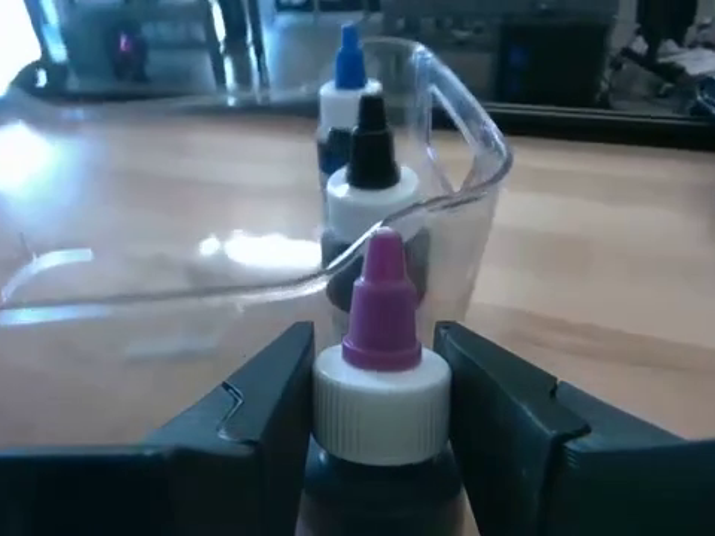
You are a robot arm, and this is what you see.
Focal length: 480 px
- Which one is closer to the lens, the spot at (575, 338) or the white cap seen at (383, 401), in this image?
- The white cap seen at (383, 401)
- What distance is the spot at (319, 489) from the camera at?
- 3.5 inches
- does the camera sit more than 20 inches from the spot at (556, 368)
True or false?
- False
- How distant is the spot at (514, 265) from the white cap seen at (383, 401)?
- 8.0 inches
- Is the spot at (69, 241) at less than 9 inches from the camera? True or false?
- False
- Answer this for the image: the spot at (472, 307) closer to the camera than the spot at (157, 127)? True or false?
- True
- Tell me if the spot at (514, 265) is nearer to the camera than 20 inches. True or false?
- True
